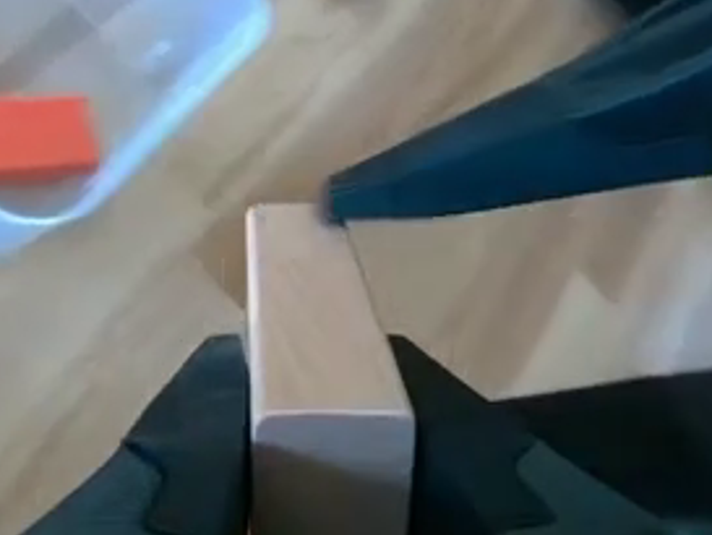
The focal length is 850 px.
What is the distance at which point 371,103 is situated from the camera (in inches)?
17.15

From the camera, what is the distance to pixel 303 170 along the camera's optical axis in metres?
0.399

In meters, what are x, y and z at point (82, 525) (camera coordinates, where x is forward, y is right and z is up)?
(0.060, -0.020, -0.019)

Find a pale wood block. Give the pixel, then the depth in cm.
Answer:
[322,439], 7.8 cm

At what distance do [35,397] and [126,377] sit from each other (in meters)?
0.037

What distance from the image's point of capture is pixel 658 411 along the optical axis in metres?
0.157

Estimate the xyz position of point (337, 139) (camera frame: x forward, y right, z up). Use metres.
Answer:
(0.416, -0.010, 0.063)

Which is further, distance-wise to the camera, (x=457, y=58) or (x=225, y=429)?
(x=457, y=58)

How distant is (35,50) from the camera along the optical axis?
33.0 cm

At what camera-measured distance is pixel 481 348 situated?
434 mm

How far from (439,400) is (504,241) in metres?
0.384

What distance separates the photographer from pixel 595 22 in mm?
575

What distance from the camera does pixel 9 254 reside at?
304 millimetres

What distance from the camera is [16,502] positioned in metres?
0.284

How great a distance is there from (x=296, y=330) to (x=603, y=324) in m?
0.427

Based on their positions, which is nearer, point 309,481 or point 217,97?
point 309,481

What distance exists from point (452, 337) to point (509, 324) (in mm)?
41
